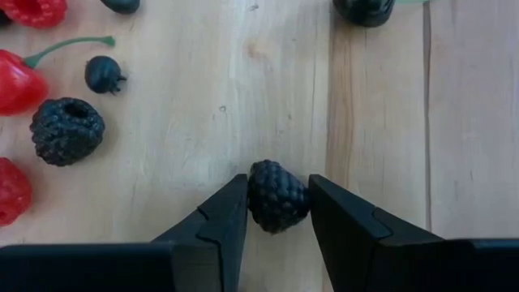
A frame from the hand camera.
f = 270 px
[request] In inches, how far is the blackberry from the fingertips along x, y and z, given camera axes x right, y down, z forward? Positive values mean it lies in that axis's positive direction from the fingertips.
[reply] (-0.2, 0.0, -0.5)
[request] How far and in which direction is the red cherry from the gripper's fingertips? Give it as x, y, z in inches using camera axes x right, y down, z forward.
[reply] (-3.9, -1.6, -0.5)
